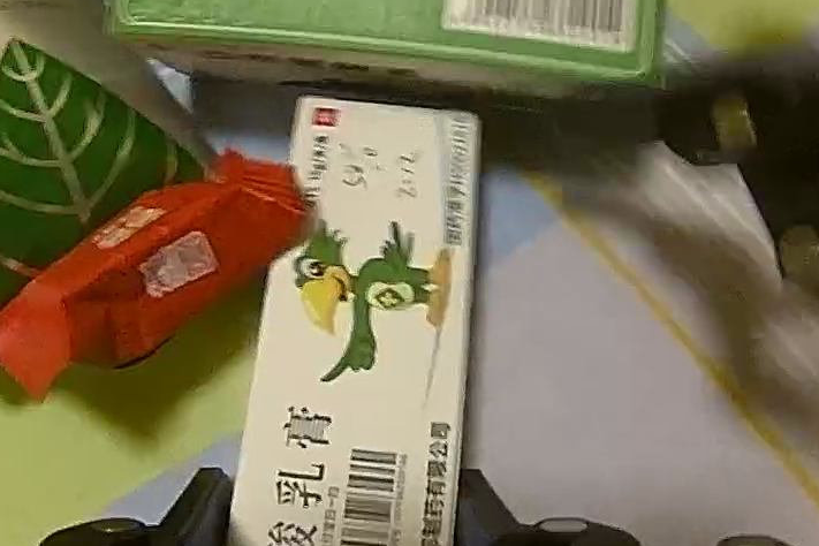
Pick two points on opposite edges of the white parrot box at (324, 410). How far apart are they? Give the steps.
Actual span ≈ 4.0 cm
Endpoints: (248, 402), (463, 425)
Span in pixels = sqrt((463 - 248)^2 + (425 - 402)^2) = 216 px
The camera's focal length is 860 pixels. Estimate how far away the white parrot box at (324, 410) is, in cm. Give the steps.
Depth = focal length * actual span / span in pixels = 860 * 4.0 / 216 = 15.9 cm
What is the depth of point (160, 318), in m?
0.164
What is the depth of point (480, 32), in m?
0.150
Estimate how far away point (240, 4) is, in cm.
15.7
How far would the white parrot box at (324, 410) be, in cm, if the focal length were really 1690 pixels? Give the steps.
Depth = focal length * actual span / span in pixels = 1690 * 4.0 / 216 = 31.3 cm
